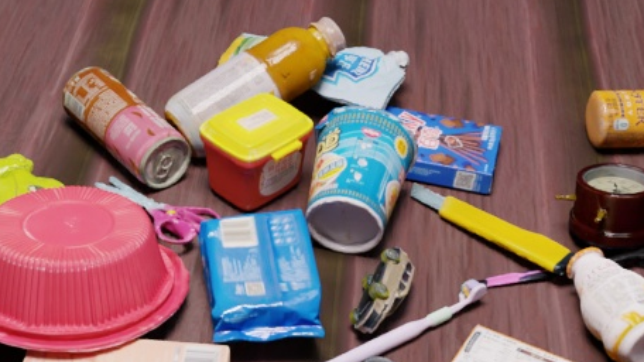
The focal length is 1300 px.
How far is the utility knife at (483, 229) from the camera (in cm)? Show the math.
Opposite edges: (411, 187), (569, 265)
Physical span across the view ≈ 16.1 cm
Span in the image = √((569 - 411)² + (265 - 187)²) = 176 px
Distance from the camera = focal length · physical span / span in the image = 1300 · 16.1 / 176 = 118.9 cm
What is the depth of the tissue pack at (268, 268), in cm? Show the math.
Opposite edges: (260, 212), (260, 342)
Physical span across the view ≈ 10.9 cm
Span in the image = 342 - 212 = 130 px
Distance from the camera = focal length · physical span / span in the image = 1300 · 10.9 / 130 = 109.0 cm
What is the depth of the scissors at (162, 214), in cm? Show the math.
Opposite edges: (96, 182), (207, 219)
Physical span across the view ≈ 10.7 cm
Span in the image = √((207 - 96)² + (219 - 182)²) = 117 px
Distance from the camera = focal length · physical span / span in the image = 1300 · 10.7 / 117 = 118.9 cm
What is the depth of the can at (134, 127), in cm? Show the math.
Opposite edges: (74, 73), (181, 179)
Physical span across the view ≈ 14.4 cm
Span in the image = √((181 - 74)² + (179 - 73)²) = 151 px
Distance from the camera = focal length · physical span / span in the image = 1300 · 14.4 / 151 = 124.0 cm
